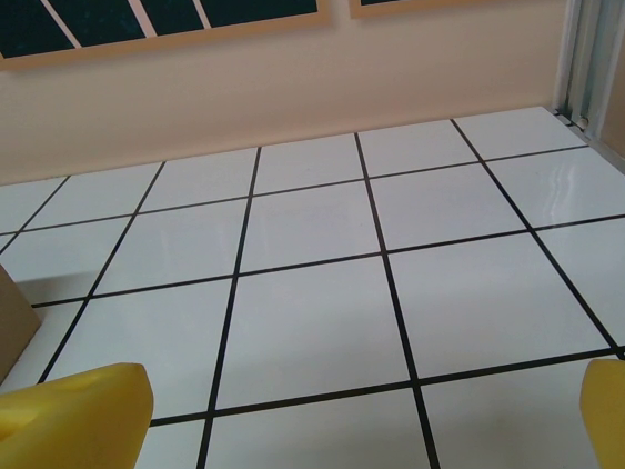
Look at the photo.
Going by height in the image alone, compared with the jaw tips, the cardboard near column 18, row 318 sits higher.
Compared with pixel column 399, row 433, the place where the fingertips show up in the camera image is higher.
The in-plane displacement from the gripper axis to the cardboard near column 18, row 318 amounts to 20.3 cm to the left and 9.4 cm down.
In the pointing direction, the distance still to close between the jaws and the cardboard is 13.8 cm.
